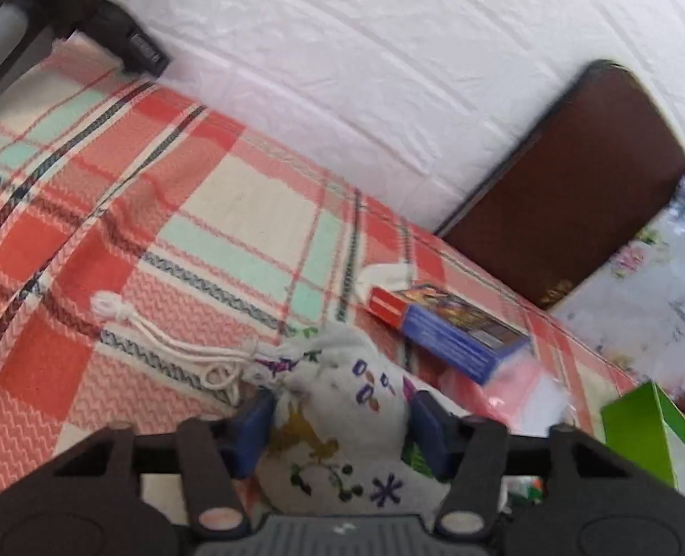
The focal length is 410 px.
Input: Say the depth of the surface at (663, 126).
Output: about 28.2 centimetres
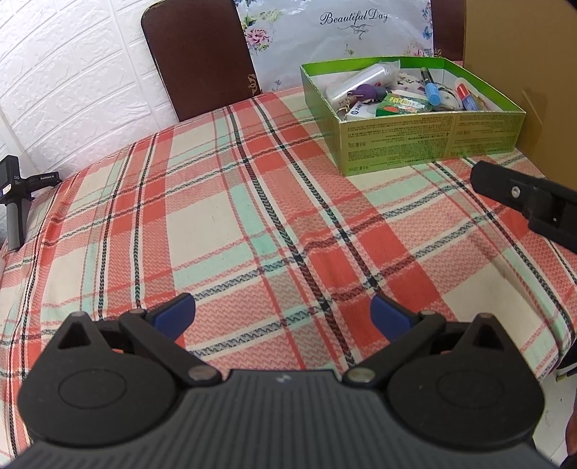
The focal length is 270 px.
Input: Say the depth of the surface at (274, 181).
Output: about 28.7 centimetres
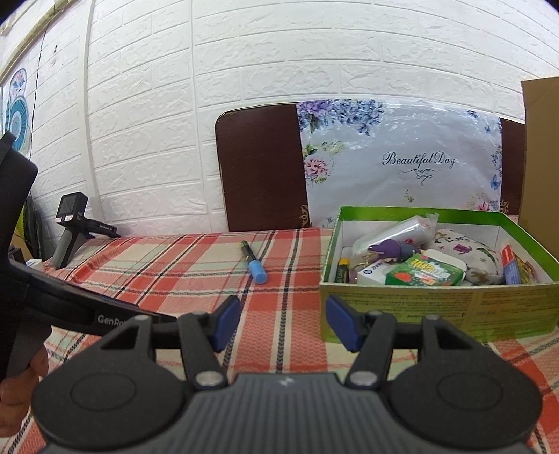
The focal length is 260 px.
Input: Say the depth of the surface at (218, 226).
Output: about 55.8 centimetres
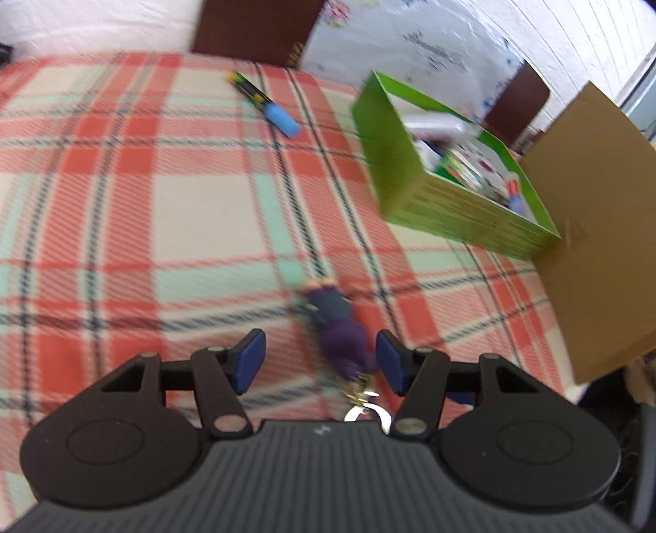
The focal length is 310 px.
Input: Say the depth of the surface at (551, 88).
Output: about 56.1 centimetres
